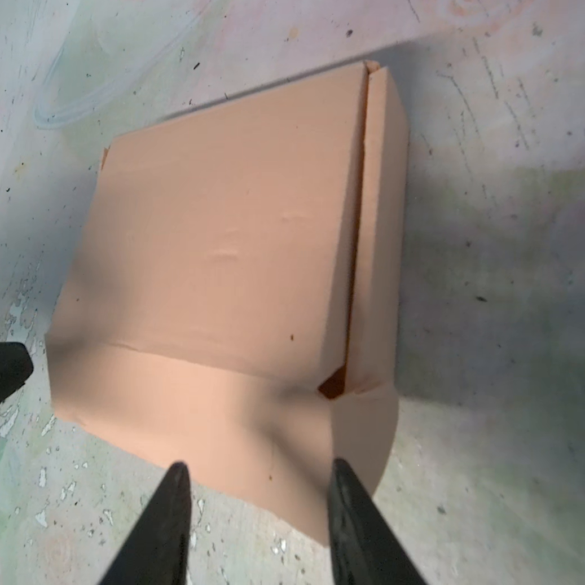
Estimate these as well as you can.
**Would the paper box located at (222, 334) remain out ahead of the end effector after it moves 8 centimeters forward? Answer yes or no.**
no

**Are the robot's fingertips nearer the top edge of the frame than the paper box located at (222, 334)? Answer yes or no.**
no

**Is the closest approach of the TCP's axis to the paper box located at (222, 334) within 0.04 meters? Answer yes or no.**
yes

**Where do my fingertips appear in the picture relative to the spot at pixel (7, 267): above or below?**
below

